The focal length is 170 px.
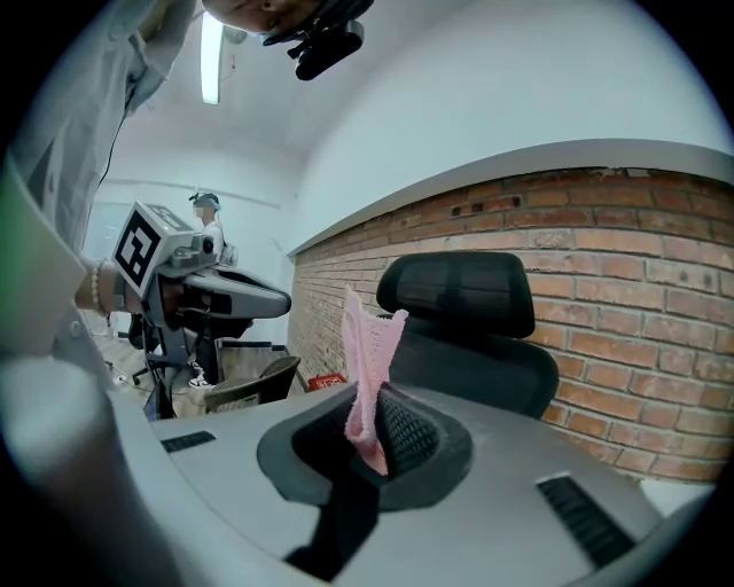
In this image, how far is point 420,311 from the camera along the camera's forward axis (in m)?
0.439

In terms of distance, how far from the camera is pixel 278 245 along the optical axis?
2.456 m

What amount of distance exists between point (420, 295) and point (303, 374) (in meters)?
1.699

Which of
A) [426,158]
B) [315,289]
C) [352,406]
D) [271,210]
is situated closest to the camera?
[352,406]

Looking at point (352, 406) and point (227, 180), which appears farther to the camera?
point (227, 180)

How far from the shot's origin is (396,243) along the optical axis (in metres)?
0.833

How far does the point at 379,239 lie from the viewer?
3.122 feet

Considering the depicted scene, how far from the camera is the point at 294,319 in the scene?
85.90 inches

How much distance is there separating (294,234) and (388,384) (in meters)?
2.494

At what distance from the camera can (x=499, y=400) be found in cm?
29.6

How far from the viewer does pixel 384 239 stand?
910 mm

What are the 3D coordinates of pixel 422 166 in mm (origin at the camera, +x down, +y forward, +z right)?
(-455, 543, 189)

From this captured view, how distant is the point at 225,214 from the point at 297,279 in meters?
1.487

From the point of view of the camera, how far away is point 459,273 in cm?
36.5

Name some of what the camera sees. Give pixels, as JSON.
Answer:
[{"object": "cloth", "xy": [367, 357]}]

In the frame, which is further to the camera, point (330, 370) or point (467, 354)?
point (330, 370)

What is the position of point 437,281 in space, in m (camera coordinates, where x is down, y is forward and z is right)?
(-0.022, 0.402, 0.160)

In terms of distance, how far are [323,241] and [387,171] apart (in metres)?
1.090
